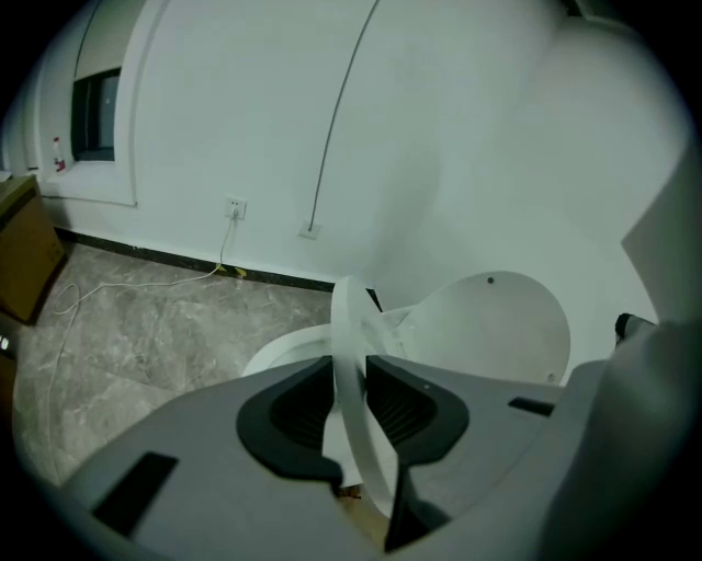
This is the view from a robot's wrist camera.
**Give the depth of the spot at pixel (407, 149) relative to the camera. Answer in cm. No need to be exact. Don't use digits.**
fifty-four centimetres

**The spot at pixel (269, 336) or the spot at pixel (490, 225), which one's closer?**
the spot at pixel (490, 225)

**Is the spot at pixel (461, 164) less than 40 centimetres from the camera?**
no

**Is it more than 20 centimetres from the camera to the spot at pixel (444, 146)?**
yes

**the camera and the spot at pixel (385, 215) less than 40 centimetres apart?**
no

